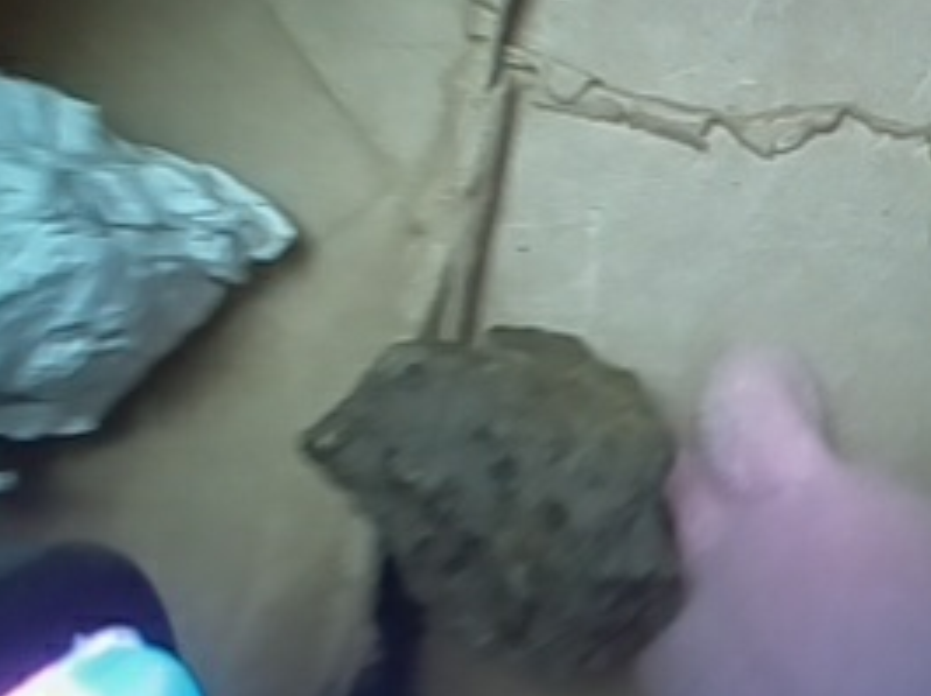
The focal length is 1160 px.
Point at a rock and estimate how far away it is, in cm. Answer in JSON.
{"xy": [505, 459], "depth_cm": 11.5}
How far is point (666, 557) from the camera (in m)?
0.11
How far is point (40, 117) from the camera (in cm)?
12.7
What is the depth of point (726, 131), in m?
0.14
